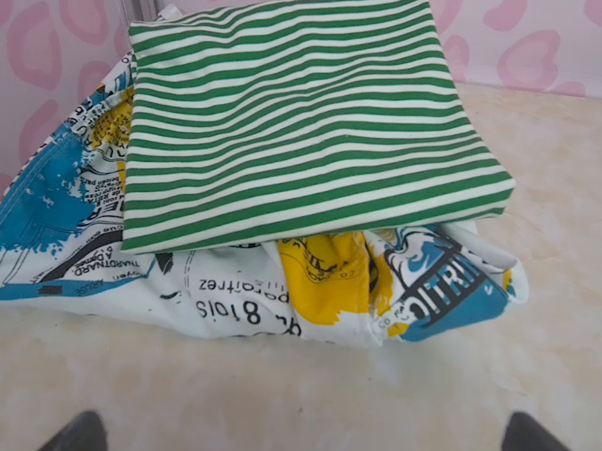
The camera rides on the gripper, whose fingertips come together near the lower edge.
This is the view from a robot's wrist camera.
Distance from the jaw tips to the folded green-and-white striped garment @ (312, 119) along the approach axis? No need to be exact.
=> About 7 inches along the axis.
